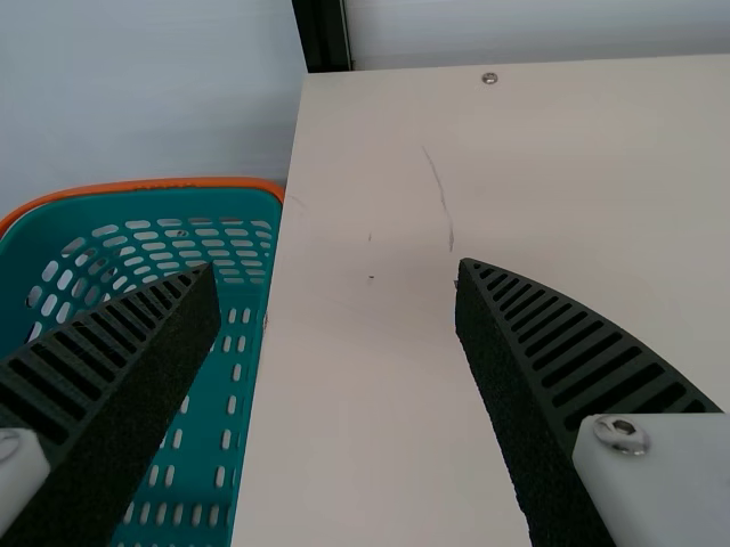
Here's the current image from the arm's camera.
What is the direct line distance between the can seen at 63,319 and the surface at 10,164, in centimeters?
I can't answer that: there isn't a can in the photo.

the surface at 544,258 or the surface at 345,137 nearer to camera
From the camera's viewpoint, the closer of the surface at 544,258 and the surface at 345,137 is the surface at 544,258.

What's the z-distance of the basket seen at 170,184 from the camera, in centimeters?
Along the camera's viewing axis, the basket seen at 170,184 is 43.4 centimeters out.

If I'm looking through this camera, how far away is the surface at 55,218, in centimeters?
The surface at 55,218 sits 43.1 centimeters from the camera.

